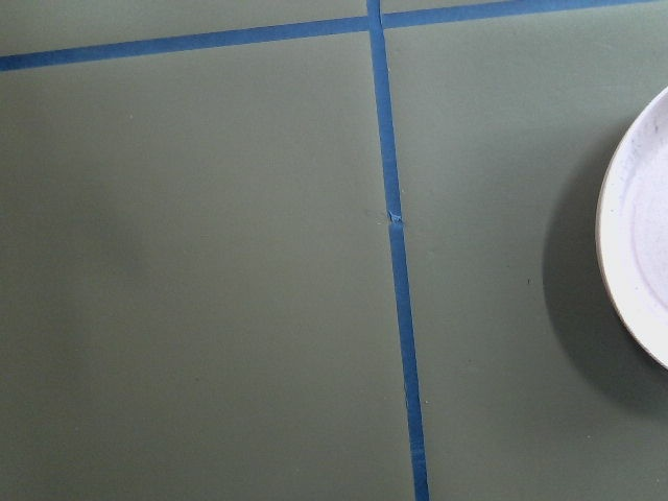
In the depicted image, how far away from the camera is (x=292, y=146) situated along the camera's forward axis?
0.332 meters

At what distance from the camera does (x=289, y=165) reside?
0.333 m

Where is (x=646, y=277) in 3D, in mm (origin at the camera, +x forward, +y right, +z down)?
(331, 213, 16)

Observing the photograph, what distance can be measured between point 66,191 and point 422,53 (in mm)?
261

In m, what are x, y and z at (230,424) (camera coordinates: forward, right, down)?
(0.344, -0.074, 0.121)

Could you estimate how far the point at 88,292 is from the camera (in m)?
0.339

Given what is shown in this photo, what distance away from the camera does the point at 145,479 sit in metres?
0.346

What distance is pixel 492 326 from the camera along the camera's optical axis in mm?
339

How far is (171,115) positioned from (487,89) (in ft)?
0.708

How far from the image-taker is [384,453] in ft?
1.132

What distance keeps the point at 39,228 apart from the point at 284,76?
19.9 cm

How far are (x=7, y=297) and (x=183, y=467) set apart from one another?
171 millimetres

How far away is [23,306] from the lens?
1.112 feet

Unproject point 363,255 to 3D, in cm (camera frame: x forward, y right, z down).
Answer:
(33.7, 2.0, 0.1)

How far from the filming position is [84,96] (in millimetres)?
330

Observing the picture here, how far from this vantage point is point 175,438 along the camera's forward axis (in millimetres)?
345

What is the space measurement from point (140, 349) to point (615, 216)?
1.101 ft

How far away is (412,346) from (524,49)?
21.6 centimetres
